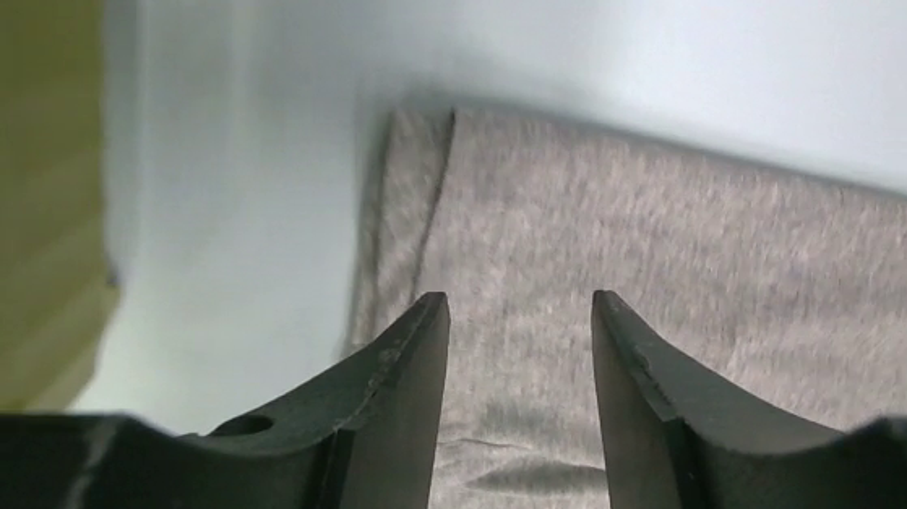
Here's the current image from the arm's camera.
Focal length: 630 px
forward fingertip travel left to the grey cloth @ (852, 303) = 3.7 centimetres
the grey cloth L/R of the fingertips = Right
